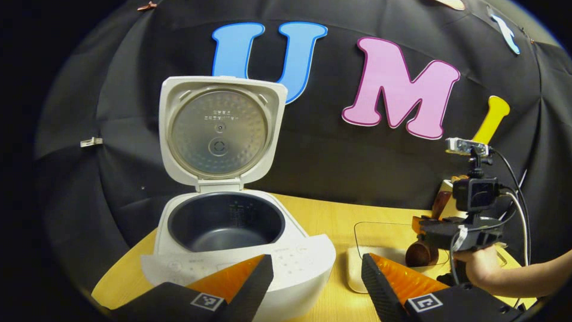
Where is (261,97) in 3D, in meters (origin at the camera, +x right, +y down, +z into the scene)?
(-0.051, -0.139, 0.351)

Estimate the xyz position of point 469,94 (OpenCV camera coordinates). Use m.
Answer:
(0.586, -0.272, 0.375)

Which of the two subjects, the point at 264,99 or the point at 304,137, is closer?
the point at 264,99

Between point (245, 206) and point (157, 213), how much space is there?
0.52 m

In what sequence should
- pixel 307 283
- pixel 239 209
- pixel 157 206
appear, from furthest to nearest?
1. pixel 157 206
2. pixel 239 209
3. pixel 307 283

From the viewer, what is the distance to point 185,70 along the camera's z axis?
49.4 cm

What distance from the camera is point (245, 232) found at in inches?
15.93

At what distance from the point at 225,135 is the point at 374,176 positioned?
1.586ft

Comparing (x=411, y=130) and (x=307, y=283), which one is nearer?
(x=307, y=283)

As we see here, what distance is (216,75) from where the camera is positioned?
0.49m

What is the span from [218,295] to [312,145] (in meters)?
0.53

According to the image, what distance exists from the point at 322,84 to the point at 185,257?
51.8cm

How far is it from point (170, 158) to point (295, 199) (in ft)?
1.53

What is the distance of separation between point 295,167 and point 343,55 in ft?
1.36

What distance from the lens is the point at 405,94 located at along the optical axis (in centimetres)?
44.3

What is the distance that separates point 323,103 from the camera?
506 mm

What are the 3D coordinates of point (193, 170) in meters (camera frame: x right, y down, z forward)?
(-0.194, 0.019, 0.367)

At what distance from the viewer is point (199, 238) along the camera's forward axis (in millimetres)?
345

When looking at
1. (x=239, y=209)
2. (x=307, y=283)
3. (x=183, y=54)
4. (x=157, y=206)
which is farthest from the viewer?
(x=157, y=206)

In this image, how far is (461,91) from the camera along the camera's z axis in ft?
1.26

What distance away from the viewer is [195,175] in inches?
14.88

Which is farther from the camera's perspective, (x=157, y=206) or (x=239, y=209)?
(x=157, y=206)

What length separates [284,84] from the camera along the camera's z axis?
0.49m
